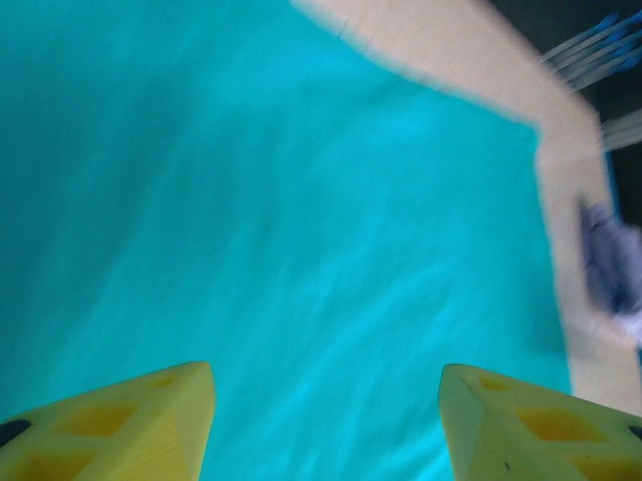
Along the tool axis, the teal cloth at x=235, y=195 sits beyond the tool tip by 13 cm.
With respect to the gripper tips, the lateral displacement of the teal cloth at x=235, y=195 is 5 cm left.
